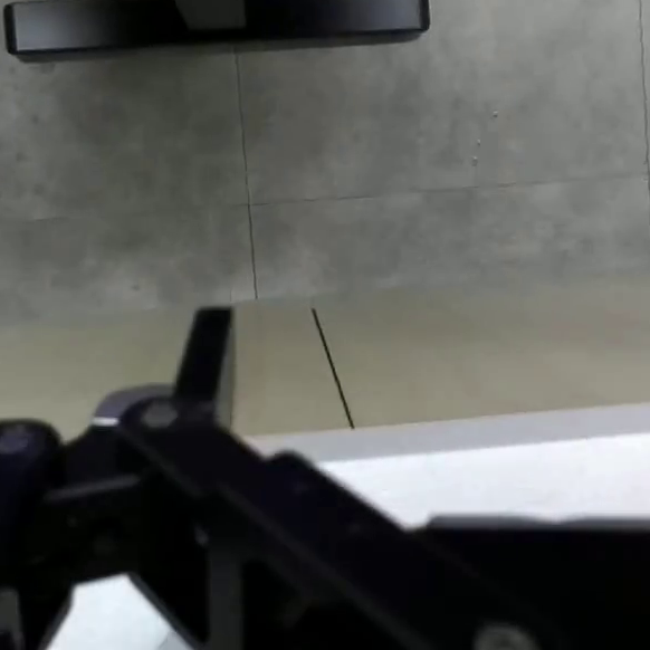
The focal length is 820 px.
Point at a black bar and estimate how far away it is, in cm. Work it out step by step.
Pixel: (369, 11)
Edges: (6, 33), (428, 9)
Size in the image = √((428 - 6)² + (33 - 9)²) = 423 px
Actual size ≈ 60.2 cm
Distance from the camera = focal length × actual size / size in the image = 820 × 60.2 / 423 = 116.7 cm
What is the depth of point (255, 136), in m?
1.223
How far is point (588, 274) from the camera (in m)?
1.250
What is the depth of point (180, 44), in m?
1.168
